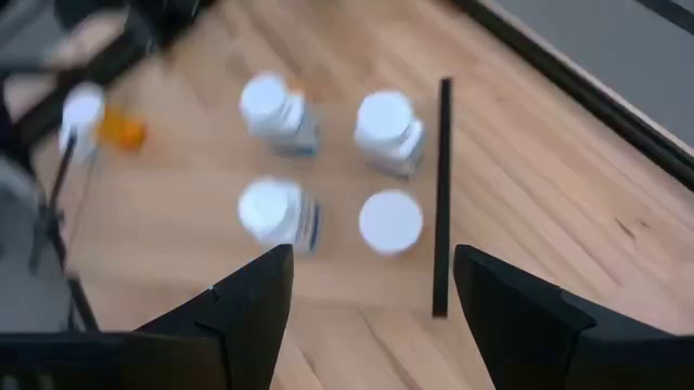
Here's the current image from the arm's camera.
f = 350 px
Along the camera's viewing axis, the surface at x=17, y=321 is 55.0 centimetres out.
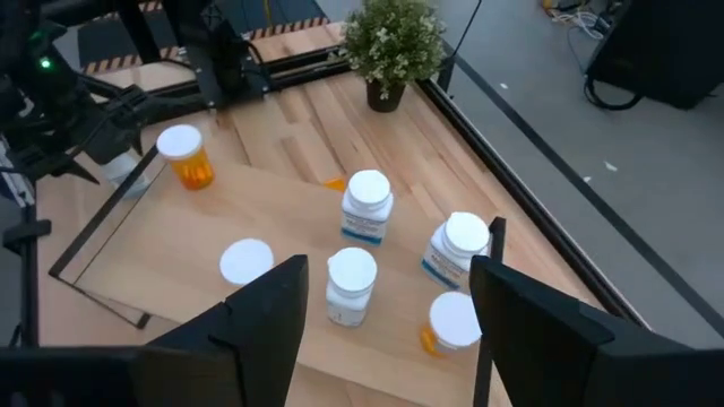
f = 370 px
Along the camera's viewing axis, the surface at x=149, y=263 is 38.1 centimetres out.
